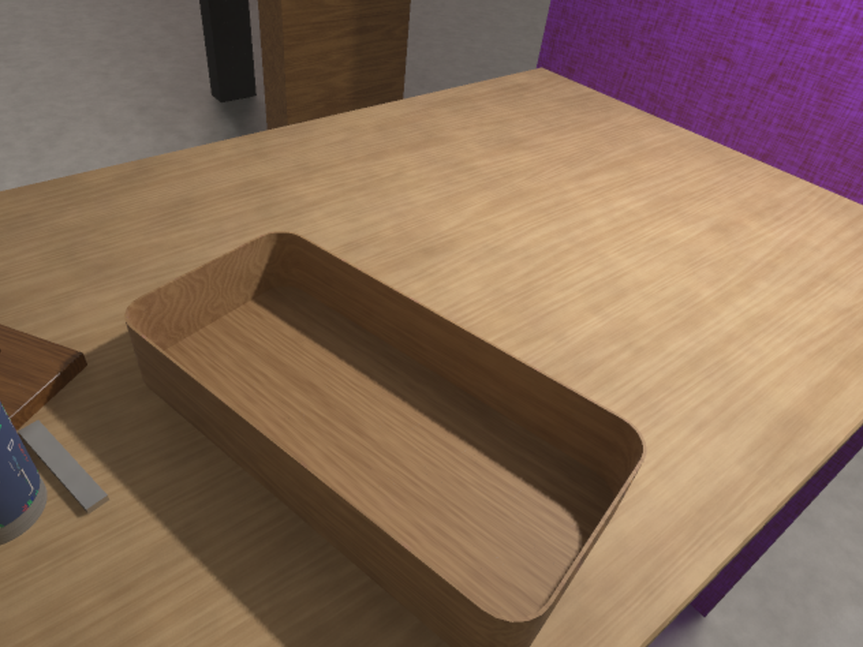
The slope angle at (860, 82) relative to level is 90°.
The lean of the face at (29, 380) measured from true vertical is 90°.
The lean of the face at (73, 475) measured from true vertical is 90°.
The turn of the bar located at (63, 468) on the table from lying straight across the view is 38°.
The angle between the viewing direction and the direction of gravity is 49°.
